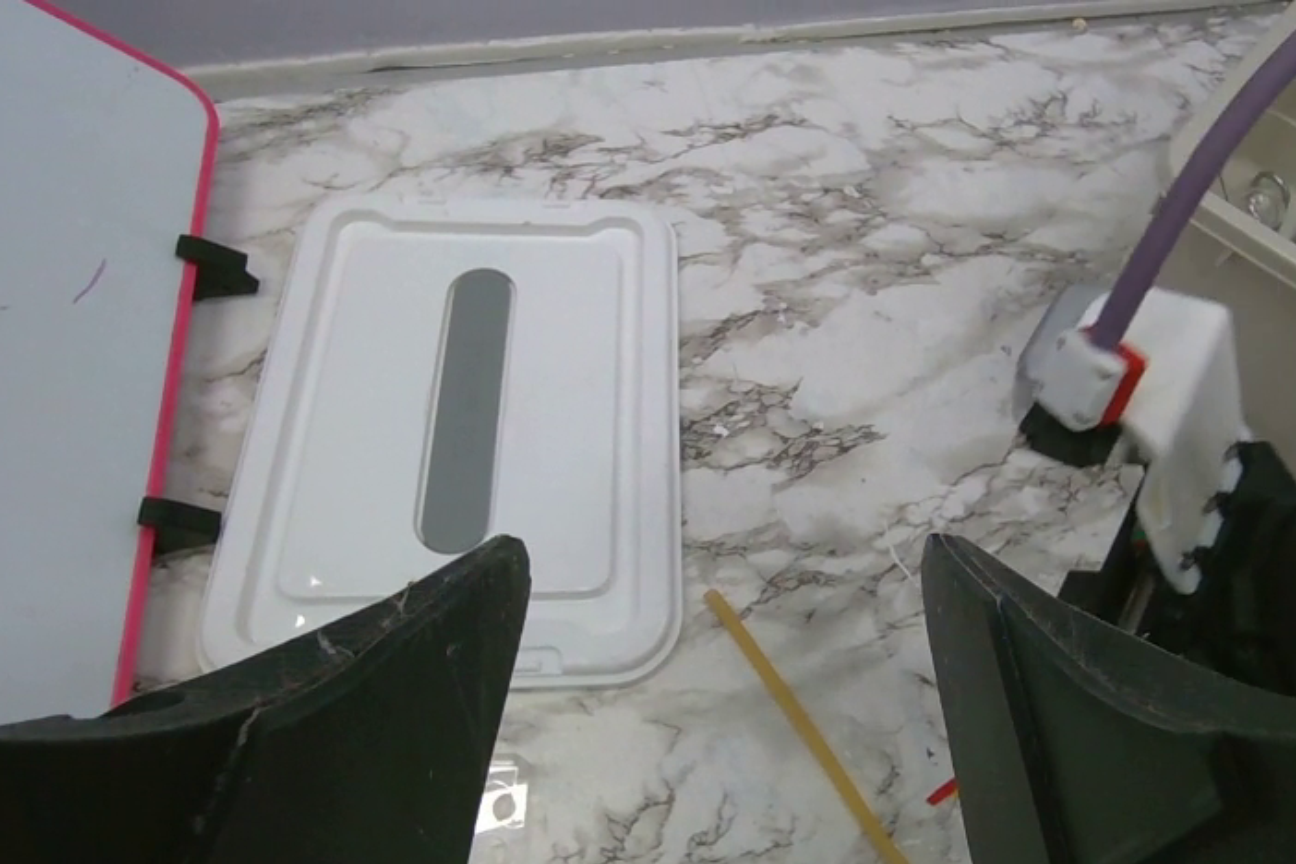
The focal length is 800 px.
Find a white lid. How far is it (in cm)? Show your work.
Location: (464, 423)
Edge pixels: (245, 438), (675, 445)
Size in pixels = sqrt((675 - 245)^2 + (445 - 438)^2) = 430 px
Actual size: about 21.1 cm
Depth = focal length * actual size / size in pixels = 800 * 21.1 / 430 = 39.3 cm
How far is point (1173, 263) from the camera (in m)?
0.391
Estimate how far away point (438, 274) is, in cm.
45.0
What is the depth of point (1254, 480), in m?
0.229
